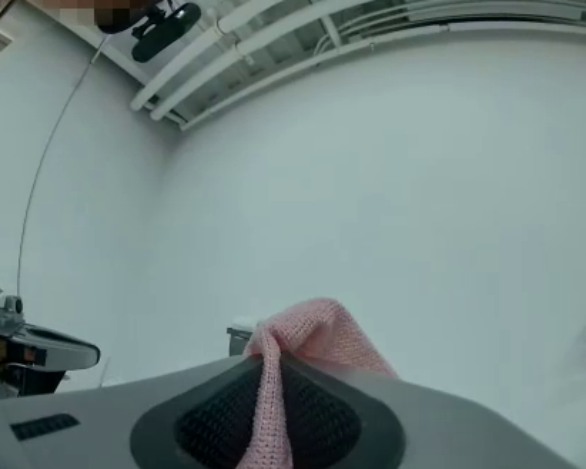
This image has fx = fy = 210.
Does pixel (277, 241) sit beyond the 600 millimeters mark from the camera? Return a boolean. True
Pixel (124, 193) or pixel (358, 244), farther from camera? Pixel (124, 193) is the farther one.
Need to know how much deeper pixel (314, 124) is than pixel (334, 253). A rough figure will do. 274 millimeters behind.
